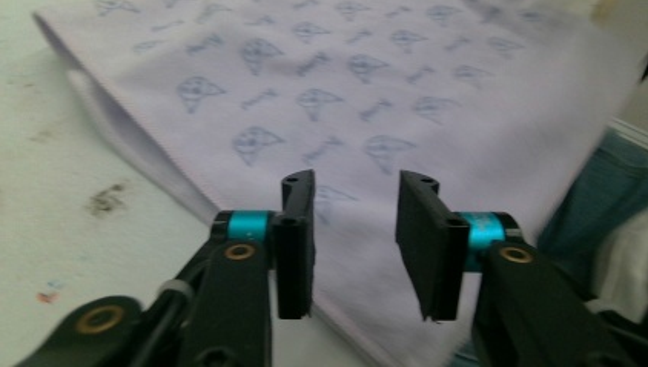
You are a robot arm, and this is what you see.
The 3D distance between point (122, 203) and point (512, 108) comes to 262 millimeters.
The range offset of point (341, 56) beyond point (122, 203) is 75 millimeters.
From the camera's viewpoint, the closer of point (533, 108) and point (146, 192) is point (146, 192).
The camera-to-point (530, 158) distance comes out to 217 millimeters.
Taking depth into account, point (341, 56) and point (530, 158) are 154 millimeters apart.
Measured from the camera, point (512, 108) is 238 millimeters away.
